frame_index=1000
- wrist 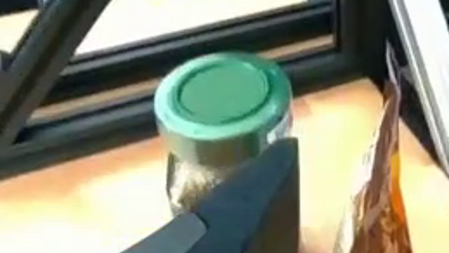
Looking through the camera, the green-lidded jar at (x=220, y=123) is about 178 millimetres away.
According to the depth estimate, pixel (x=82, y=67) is 364 millimetres from the camera.
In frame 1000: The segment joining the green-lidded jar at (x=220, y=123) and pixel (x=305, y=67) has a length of 175 millimetres.
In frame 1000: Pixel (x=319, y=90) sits 345 millimetres from the camera.
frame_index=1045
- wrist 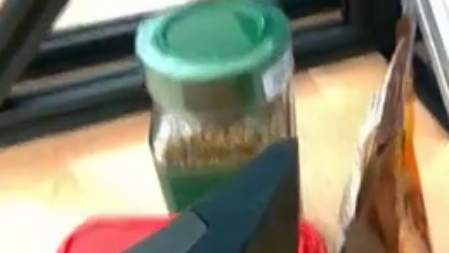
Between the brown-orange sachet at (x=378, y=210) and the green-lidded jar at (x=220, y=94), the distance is 53 millimetres.
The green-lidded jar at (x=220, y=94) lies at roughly 156 millimetres from the camera.
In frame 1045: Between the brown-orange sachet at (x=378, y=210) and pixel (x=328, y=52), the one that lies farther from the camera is pixel (x=328, y=52).
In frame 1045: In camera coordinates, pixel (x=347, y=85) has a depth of 304 millimetres.
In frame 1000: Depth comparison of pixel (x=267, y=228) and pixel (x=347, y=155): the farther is pixel (x=347, y=155).
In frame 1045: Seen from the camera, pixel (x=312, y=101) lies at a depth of 299 millimetres.
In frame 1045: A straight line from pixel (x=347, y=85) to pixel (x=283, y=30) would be 151 millimetres long.
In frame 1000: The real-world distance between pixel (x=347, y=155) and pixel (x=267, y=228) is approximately 236 millimetres.
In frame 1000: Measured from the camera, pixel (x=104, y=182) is 313 millimetres away.
